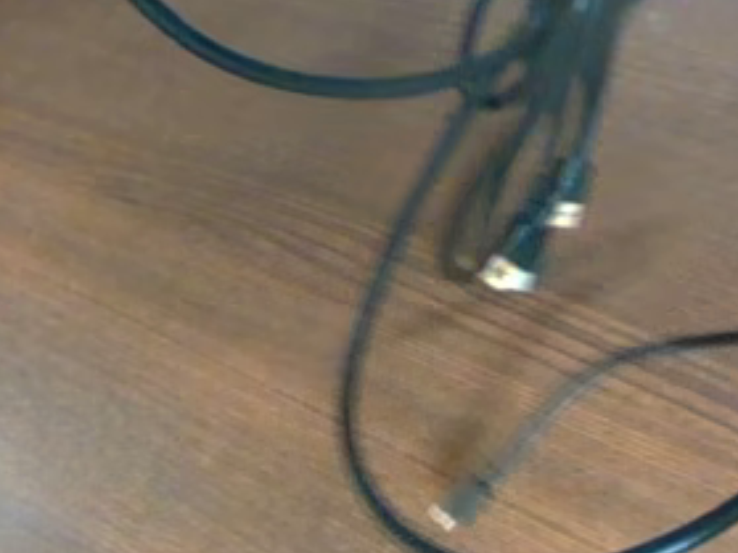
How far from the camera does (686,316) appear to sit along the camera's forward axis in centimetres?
41.4

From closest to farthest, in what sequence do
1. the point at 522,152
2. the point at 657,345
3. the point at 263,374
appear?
the point at 657,345 → the point at 263,374 → the point at 522,152

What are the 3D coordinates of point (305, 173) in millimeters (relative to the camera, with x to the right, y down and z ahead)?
(-37, -59, 494)

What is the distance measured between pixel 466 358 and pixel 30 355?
238mm

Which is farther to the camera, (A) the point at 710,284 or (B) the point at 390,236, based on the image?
(B) the point at 390,236

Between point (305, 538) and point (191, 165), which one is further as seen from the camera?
point (191, 165)

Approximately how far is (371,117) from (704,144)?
7.22 inches

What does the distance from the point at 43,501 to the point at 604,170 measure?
335 mm

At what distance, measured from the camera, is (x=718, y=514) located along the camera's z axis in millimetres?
367

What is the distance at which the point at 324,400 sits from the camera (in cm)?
42.5

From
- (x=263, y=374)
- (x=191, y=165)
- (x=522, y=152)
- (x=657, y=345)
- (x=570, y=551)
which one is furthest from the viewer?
(x=191, y=165)

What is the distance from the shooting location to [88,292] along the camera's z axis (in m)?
0.48

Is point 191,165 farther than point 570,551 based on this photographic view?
Yes

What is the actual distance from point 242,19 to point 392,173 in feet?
0.55

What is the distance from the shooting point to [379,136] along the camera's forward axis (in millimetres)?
497

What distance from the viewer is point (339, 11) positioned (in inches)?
21.68

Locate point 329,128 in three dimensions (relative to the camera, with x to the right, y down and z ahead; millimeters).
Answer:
(-23, -88, 507)

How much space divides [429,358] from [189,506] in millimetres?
137

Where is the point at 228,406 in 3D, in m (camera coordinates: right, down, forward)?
(-0.071, 0.065, 0.433)

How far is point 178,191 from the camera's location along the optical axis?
503 millimetres

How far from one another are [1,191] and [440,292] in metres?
0.29

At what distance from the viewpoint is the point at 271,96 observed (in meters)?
0.53

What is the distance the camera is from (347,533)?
39.2cm
